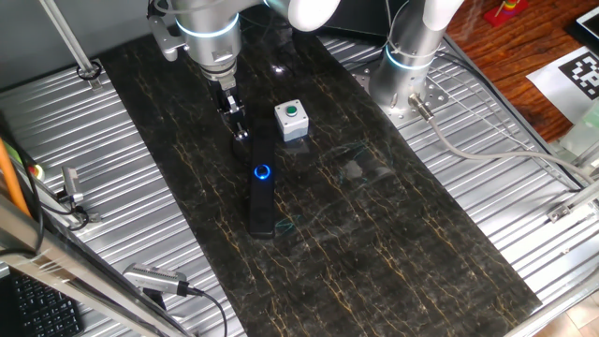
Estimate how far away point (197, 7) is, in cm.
62.9
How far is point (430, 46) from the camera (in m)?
1.021
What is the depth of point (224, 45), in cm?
71.1
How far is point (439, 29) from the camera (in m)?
0.981
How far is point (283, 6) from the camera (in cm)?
63.2
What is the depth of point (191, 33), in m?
0.682
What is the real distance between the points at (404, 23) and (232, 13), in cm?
47.6
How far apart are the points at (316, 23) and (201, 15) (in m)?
0.173
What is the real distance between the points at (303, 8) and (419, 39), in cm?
47.2
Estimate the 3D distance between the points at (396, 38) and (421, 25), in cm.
8.6
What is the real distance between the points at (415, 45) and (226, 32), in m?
0.508
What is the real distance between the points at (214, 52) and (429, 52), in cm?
56.6
